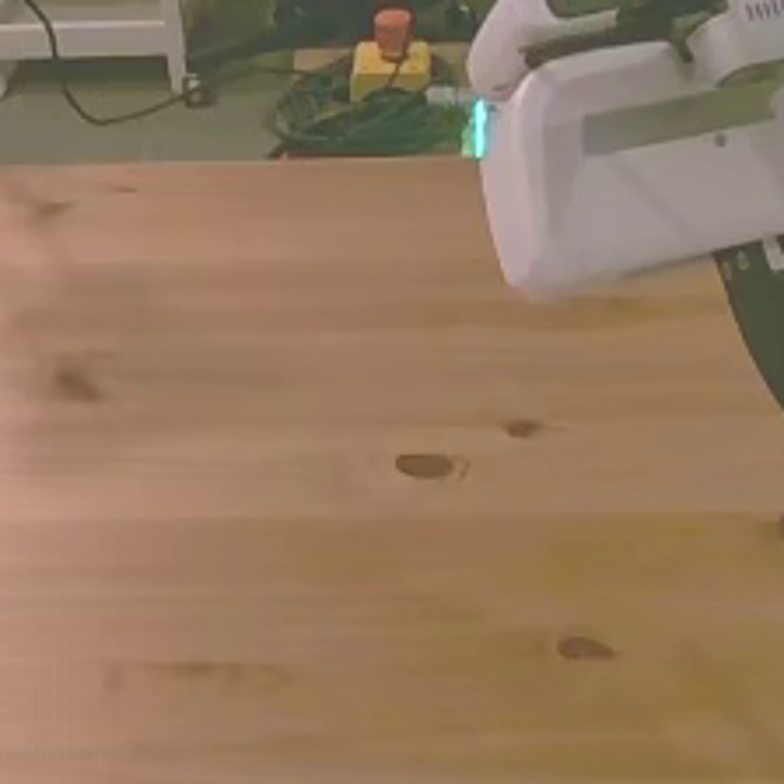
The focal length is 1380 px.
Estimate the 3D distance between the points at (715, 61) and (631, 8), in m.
0.038
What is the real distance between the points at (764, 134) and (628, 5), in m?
0.066
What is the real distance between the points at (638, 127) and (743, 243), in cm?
5.3
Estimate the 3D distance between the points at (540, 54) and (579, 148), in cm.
3.4
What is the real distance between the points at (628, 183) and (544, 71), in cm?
4.7
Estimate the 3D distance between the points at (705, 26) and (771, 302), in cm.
9.8
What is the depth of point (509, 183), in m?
0.457
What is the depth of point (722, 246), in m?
0.475
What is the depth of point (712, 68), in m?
0.480
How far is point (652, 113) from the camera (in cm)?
47.3
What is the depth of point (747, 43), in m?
0.470
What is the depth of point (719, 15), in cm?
47.3
